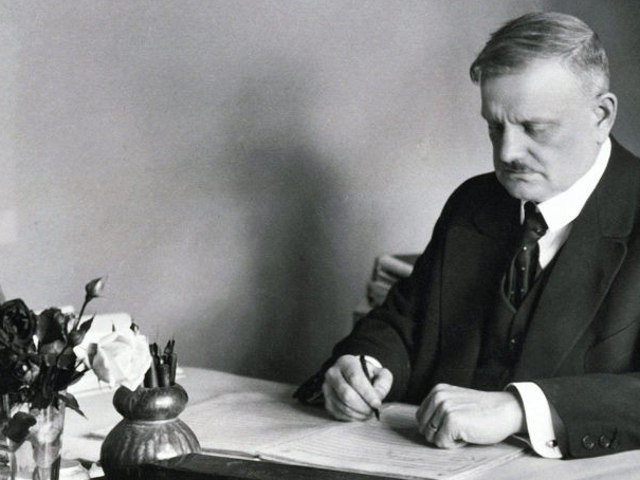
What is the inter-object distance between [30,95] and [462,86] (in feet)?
5.33

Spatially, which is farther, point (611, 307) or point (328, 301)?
point (328, 301)

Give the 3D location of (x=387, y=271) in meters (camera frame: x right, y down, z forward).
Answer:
(0.19, 0.09, 3.69)

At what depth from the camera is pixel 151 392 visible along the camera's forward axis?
204 centimetres

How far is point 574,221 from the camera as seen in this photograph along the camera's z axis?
2.90 m

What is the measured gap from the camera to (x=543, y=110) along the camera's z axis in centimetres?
282

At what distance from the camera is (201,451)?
214cm

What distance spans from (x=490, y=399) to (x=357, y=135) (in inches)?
68.4

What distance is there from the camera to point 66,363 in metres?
1.86

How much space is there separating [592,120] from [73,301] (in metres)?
1.33

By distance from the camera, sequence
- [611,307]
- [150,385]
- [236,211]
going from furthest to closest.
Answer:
1. [236,211]
2. [611,307]
3. [150,385]

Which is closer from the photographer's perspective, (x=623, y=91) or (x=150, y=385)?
(x=150, y=385)

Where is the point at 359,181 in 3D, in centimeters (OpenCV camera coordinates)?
(12, -18, 402)

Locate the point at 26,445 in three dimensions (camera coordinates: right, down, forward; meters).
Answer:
(-0.41, 0.29, 1.84)

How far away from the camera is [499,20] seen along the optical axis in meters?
4.43

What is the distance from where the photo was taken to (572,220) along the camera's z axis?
9.58 ft

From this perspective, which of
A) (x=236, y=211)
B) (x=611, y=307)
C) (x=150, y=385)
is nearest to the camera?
(x=150, y=385)

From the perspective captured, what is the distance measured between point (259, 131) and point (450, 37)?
87 centimetres

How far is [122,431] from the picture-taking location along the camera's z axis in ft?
6.65

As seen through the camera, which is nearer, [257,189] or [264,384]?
[264,384]

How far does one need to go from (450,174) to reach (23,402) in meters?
2.62

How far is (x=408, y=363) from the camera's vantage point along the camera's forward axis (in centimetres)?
306

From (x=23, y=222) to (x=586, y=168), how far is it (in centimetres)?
131
